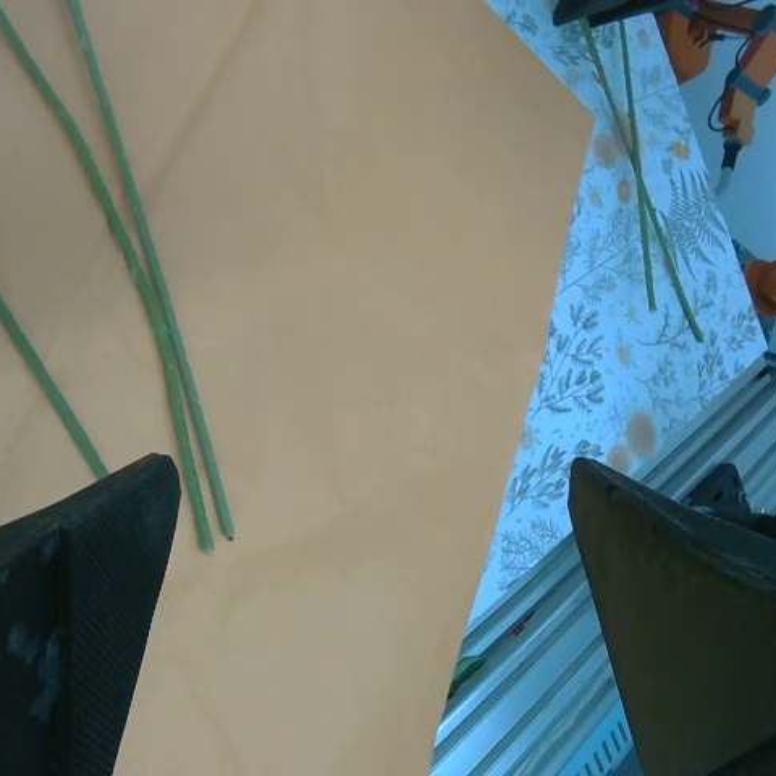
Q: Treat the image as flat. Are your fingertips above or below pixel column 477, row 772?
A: Above
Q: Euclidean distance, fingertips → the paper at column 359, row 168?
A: Around 0.29 m
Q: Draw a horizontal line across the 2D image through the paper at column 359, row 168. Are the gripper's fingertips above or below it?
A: Below
